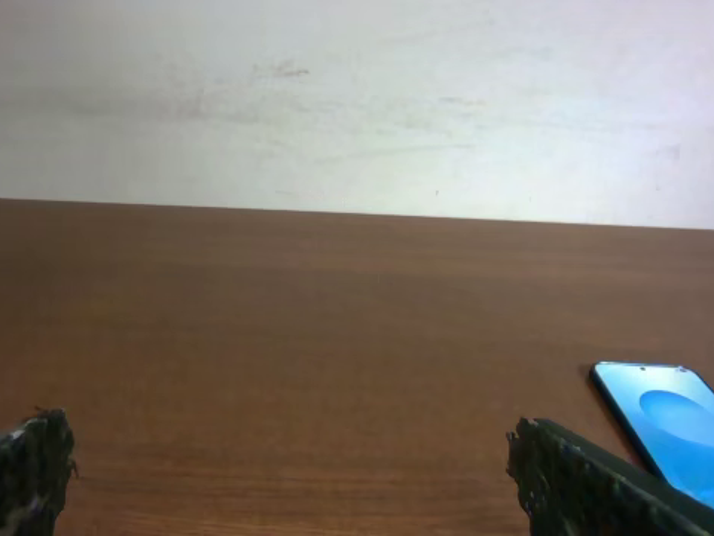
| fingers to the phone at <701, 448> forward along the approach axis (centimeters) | 15 |
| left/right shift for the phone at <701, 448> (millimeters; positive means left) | -254 |
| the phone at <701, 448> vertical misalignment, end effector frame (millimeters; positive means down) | 163 |
